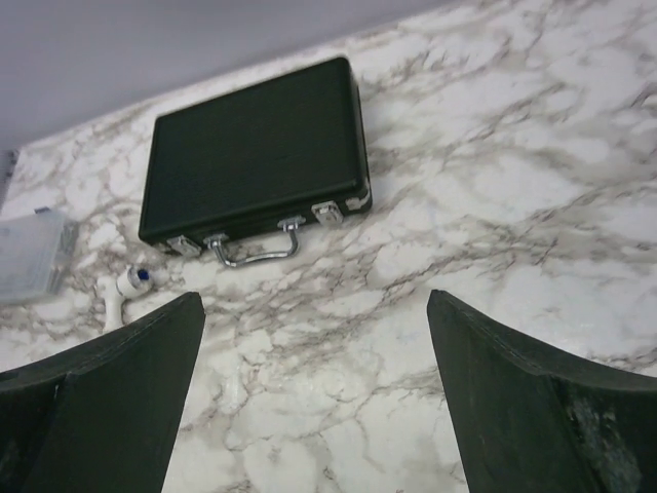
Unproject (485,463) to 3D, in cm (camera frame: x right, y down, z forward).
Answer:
(3.7, 5.2, 9.7)

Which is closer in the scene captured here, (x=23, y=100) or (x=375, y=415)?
(x=375, y=415)

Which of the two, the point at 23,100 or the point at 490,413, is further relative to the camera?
the point at 23,100

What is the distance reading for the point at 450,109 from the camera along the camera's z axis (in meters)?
0.506

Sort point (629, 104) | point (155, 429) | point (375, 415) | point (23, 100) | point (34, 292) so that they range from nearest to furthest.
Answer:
1. point (155, 429)
2. point (375, 415)
3. point (629, 104)
4. point (34, 292)
5. point (23, 100)

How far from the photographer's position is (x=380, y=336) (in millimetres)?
426

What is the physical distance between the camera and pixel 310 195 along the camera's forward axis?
0.446 meters

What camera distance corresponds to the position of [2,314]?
0.628 metres

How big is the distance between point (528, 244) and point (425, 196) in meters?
0.123

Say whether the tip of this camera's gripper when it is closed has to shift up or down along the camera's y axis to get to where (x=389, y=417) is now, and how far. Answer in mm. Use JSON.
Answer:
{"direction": "down", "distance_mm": 146}

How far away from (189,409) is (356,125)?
0.384 metres

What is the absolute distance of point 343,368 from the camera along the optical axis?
42.6 cm

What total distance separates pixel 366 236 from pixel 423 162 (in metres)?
0.115

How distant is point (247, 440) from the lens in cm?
43.0

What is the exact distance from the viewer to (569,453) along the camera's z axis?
6.4cm

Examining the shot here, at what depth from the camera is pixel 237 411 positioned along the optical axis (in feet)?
1.462

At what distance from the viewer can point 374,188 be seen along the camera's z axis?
1.634ft

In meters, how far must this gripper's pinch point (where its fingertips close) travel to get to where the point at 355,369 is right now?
0.294

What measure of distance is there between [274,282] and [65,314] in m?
0.339

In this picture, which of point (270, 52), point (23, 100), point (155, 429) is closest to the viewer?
point (155, 429)

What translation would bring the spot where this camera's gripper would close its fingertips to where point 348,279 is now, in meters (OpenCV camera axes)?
(0.026, 0.016, 0.314)

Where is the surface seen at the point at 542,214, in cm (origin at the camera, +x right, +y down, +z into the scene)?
(22.1, -3.6, 41.9)

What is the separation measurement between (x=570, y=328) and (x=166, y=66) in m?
0.679

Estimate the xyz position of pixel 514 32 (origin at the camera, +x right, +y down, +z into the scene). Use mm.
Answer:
(239, -281, 518)

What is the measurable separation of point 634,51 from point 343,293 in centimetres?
43.1

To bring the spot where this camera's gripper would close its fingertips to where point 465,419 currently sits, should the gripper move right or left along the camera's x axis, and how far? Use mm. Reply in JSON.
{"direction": "right", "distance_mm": 43}
